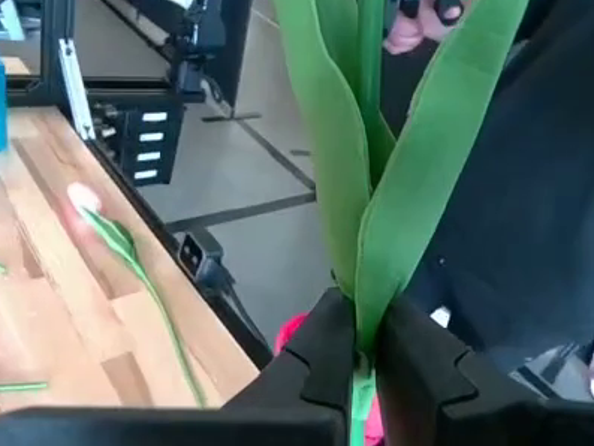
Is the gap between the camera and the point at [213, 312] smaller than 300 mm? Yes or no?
no

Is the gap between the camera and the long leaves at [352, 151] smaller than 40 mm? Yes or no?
no

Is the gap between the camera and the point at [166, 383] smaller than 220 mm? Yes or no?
no

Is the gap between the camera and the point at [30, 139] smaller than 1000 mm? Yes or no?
yes

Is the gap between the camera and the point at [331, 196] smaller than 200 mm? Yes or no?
yes

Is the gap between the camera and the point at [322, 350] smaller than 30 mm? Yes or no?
no

